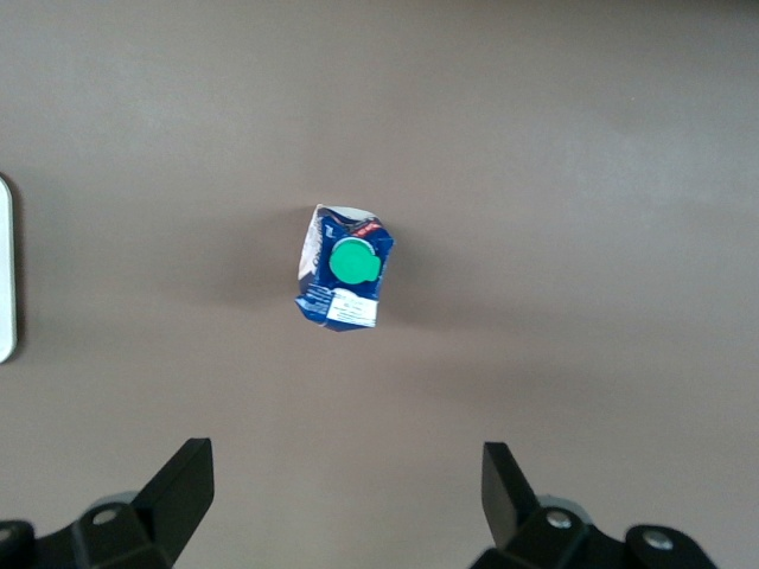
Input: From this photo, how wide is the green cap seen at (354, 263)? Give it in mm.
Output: 37 mm or so.
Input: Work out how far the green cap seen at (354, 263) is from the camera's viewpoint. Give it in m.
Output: 0.335 m.
